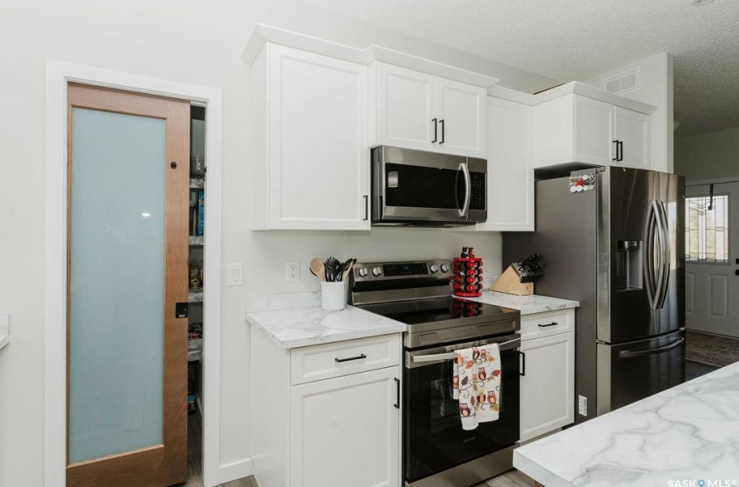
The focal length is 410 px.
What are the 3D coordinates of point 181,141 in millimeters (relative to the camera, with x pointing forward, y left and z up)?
(2111, 976, 530)

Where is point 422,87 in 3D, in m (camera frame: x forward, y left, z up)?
(2.27, -0.29, 0.87)

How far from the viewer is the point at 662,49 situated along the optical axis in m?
2.97

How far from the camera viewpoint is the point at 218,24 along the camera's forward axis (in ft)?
7.04

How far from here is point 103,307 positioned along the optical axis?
197 cm

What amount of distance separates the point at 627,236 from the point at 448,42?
1.76 m

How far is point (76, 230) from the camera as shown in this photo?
1.90 meters

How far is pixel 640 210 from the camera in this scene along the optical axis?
2584 mm

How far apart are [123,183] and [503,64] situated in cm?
280

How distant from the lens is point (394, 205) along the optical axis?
7.09ft

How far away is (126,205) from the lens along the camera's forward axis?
2002 mm

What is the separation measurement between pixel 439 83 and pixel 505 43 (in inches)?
36.8

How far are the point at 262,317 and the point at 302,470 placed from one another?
0.75 m

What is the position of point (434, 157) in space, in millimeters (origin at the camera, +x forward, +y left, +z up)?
(2283, -363, 480)

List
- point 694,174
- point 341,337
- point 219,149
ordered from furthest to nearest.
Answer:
point 694,174
point 219,149
point 341,337

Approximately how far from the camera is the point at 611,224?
2451 millimetres

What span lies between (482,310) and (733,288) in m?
4.93

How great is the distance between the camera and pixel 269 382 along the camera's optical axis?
1.94 m

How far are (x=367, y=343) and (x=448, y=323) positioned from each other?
0.43 metres

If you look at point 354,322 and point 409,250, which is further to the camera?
point 409,250

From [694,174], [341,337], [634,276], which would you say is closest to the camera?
[341,337]

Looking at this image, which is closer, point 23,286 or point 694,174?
point 23,286

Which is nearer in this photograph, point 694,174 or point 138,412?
point 138,412
